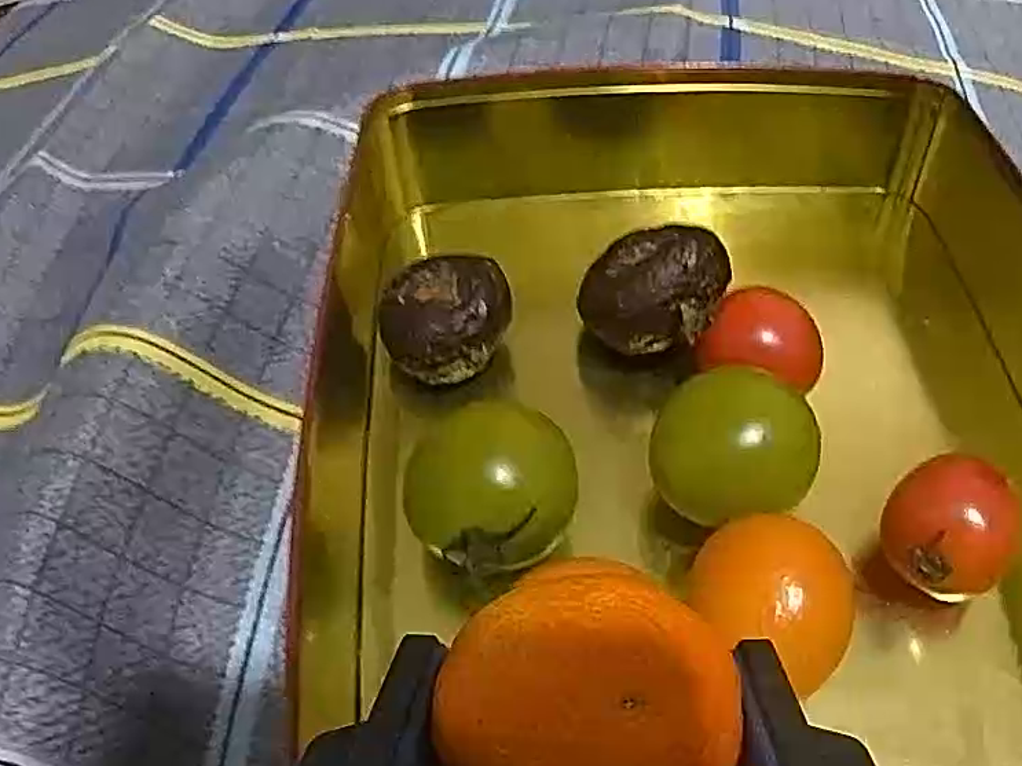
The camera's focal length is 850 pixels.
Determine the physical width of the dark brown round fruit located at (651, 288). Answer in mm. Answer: approximately 39 mm
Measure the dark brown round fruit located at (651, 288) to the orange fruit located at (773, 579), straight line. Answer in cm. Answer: approximately 8.1 cm
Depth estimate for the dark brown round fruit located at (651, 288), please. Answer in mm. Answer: approximately 201 mm
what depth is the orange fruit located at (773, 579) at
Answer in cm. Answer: approximately 15.2 cm
